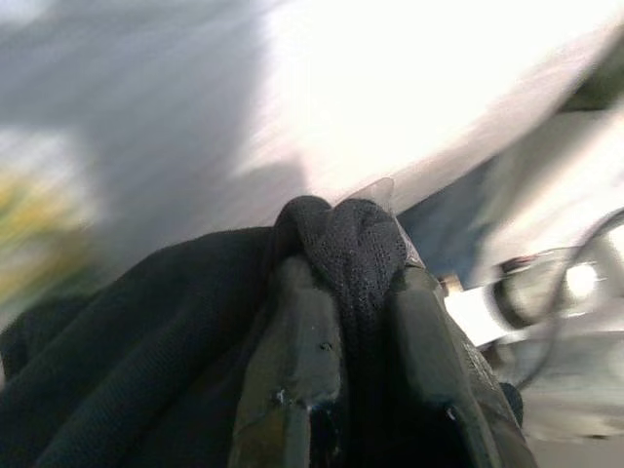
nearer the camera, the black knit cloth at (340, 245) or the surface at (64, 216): the black knit cloth at (340, 245)
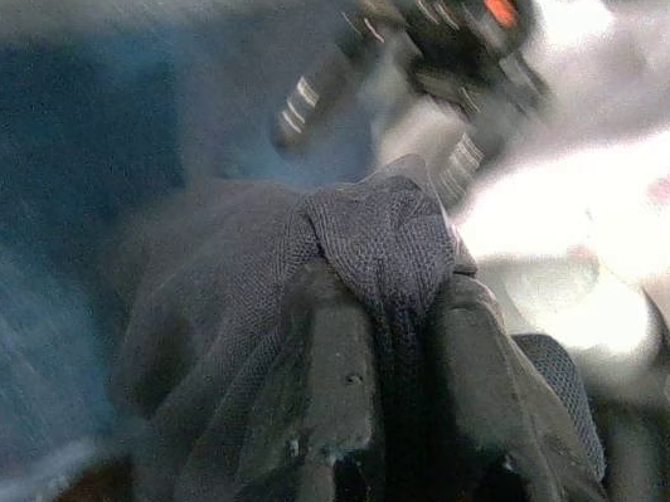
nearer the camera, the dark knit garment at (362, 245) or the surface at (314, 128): the dark knit garment at (362, 245)
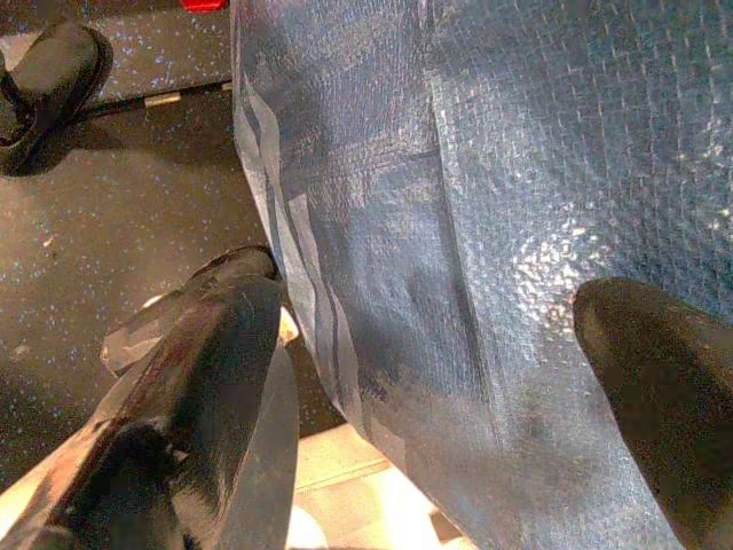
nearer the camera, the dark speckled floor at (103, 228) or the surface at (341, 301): the surface at (341, 301)
